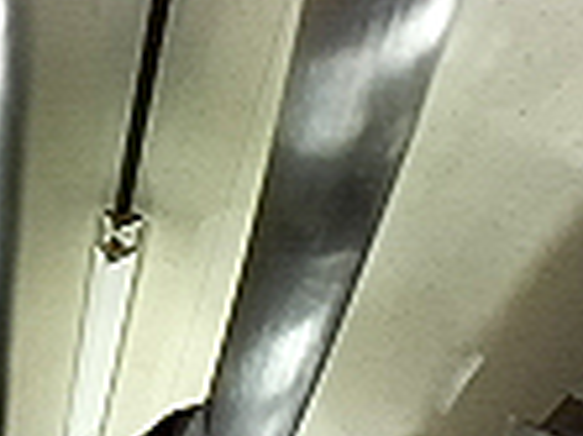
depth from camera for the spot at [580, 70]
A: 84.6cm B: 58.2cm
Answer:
B
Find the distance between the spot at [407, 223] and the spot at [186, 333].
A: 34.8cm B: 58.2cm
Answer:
B
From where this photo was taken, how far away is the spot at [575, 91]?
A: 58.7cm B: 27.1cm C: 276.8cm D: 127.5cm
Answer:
A
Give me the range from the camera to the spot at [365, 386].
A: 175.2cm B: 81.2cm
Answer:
B
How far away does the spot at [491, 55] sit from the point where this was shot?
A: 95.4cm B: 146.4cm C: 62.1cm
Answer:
C
